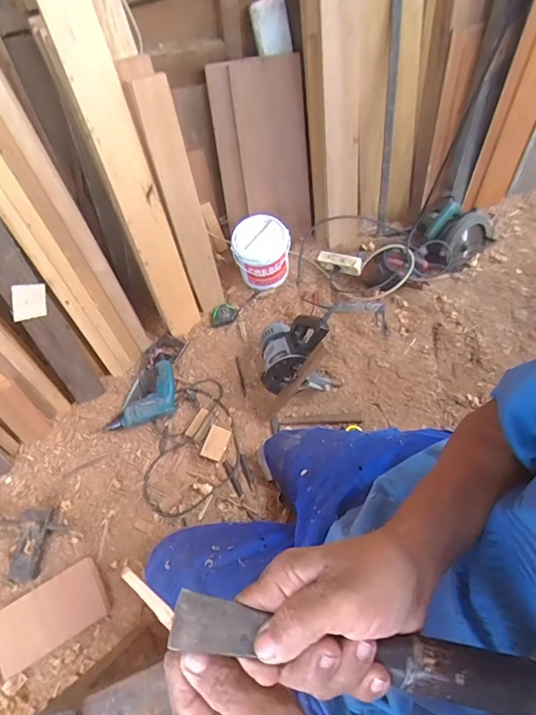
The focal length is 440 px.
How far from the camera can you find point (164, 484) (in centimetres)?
127.7

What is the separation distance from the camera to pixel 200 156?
145.0 cm

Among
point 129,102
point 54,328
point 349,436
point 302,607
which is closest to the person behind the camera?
point 302,607

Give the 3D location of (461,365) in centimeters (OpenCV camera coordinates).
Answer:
(63.7, 2.5, 143.7)

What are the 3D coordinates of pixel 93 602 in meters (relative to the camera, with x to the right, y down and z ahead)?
(-0.445, 0.624, 1.113)

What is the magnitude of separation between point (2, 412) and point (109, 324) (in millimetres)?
374

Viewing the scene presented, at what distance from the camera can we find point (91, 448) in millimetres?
1313

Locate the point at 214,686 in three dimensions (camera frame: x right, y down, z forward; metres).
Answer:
(-0.032, 0.199, 0.263)

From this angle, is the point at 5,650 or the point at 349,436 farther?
the point at 5,650

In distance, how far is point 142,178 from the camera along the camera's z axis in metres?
1.129

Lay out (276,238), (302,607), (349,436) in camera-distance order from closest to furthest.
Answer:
(302,607)
(349,436)
(276,238)

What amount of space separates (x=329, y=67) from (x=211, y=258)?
59.0 cm

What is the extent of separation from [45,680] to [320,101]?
5.340 ft

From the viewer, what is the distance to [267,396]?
138.3cm

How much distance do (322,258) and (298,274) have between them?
0.102 m

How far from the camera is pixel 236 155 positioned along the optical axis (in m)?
1.410

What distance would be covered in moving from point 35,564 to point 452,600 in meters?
1.164

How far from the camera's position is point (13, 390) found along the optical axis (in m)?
1.196

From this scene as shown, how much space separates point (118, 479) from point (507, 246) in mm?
1622

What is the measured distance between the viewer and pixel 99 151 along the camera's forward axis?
1062 mm

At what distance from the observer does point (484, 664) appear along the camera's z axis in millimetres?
264

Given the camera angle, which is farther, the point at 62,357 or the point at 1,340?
the point at 62,357

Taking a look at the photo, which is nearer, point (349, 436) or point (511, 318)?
point (349, 436)
